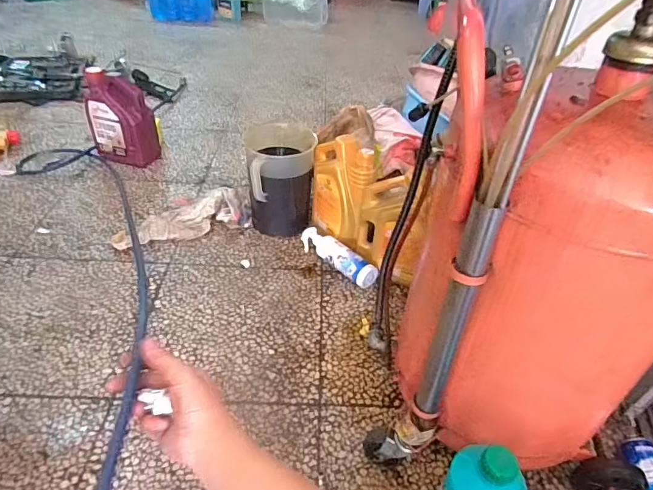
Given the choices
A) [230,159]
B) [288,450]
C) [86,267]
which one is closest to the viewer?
[288,450]

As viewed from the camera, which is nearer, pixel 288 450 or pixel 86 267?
pixel 288 450

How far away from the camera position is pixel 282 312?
1035mm

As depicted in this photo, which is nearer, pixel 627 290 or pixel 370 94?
pixel 627 290

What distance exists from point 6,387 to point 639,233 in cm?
103.1

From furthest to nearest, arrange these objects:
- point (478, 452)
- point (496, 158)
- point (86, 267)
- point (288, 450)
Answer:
point (86, 267) → point (288, 450) → point (478, 452) → point (496, 158)

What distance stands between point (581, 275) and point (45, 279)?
1110mm

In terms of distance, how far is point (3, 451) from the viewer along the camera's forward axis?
0.754 meters

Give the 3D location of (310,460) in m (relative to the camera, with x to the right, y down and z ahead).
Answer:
(-0.028, 0.375, 0.776)

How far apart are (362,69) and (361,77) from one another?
9.7 centimetres

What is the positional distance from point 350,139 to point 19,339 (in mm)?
836

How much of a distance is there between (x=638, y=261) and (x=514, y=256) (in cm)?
11.7

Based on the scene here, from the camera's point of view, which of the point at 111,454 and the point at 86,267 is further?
the point at 86,267

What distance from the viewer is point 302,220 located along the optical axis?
49.35 inches

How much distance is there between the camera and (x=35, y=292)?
1039 millimetres

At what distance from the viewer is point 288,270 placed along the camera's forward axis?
45.32 inches

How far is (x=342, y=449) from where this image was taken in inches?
31.29

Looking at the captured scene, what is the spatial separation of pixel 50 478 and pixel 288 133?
88.0 cm

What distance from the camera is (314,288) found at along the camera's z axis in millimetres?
1106

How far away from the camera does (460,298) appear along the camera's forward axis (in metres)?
0.547

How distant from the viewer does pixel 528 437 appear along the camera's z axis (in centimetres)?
67.1

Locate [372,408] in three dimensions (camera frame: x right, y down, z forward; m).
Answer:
(0.088, 0.314, 0.860)

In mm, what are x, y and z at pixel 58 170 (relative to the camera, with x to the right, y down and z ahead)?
(-838, -231, 1439)
